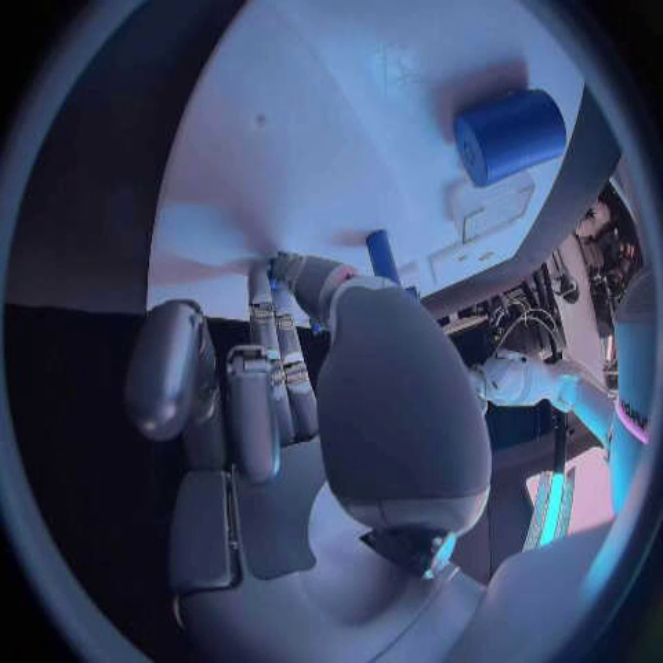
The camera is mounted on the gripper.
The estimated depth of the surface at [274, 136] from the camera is 6.2 cm.
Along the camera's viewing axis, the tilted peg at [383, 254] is 11.7 cm out.
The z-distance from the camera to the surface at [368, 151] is 7.7 cm.
